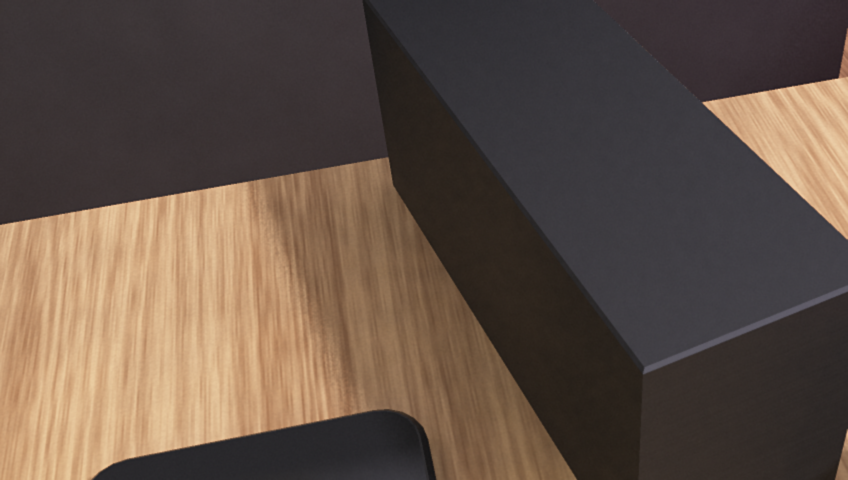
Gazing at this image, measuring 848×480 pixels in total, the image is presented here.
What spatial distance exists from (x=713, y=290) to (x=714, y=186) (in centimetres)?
2.6

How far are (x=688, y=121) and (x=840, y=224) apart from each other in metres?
0.083

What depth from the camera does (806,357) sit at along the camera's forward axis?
19.1 cm

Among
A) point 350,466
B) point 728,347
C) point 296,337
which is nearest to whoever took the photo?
point 728,347

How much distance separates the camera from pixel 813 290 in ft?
0.600

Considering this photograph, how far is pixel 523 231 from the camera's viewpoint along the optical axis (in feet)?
0.685

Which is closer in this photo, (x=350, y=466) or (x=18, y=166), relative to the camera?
(x=350, y=466)

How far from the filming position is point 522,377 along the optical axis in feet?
0.807

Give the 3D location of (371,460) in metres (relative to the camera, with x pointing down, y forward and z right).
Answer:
(0.046, 0.232, -0.011)

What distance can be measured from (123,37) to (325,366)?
0.838 feet

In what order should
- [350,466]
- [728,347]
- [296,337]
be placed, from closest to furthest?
[728,347]
[350,466]
[296,337]

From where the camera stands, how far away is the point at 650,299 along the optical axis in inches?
7.30

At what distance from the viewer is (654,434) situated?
18.7 centimetres

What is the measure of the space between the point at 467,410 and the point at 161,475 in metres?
0.068

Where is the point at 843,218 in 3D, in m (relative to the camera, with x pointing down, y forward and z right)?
(-0.005, 0.281, 0.106)

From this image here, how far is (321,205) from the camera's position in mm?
306

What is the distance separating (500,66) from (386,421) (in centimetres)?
8.0

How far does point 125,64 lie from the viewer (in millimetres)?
476

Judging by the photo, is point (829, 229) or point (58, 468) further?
point (58, 468)

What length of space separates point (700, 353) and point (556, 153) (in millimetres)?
55

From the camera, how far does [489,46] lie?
24.5cm

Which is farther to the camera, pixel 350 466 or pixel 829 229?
pixel 350 466

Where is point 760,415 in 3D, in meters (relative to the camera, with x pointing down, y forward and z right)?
(0.031, 0.197, 0.060)
